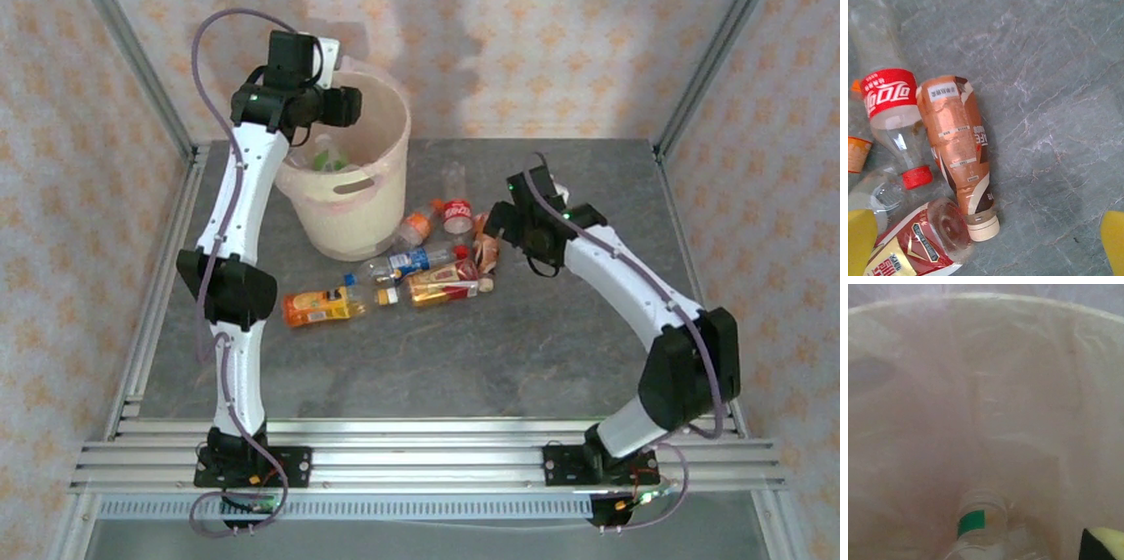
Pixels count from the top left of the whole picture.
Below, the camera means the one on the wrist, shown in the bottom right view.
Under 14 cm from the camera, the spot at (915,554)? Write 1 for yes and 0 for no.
0
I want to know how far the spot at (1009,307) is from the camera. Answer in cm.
14.2 cm
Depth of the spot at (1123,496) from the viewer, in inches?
8.5 in
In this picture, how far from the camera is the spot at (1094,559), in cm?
8.6 cm
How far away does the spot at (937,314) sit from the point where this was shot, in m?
0.140 m
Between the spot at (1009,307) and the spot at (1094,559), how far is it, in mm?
92 mm
